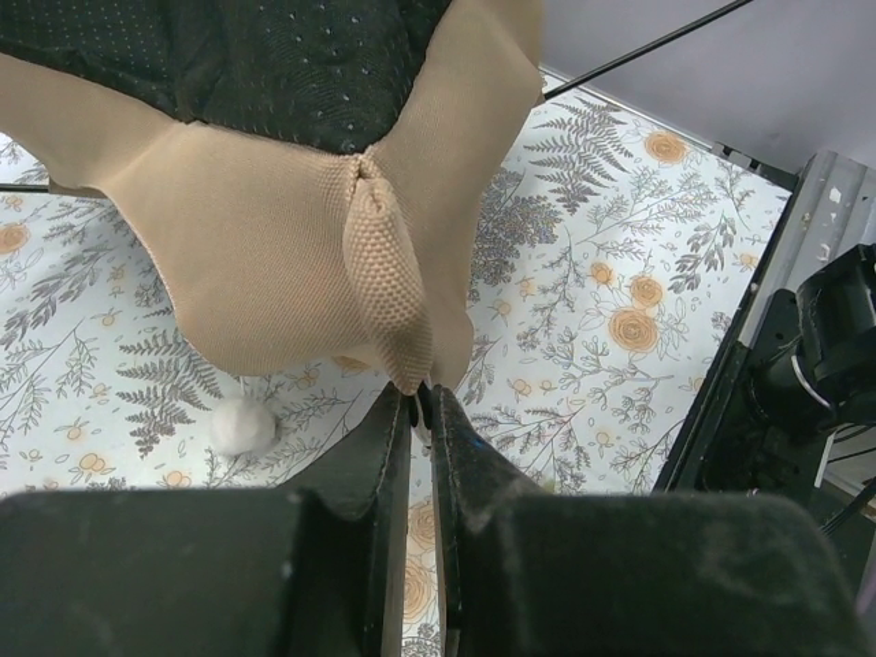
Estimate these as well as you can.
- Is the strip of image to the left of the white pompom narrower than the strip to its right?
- Yes
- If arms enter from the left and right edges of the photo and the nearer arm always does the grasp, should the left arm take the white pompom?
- Yes
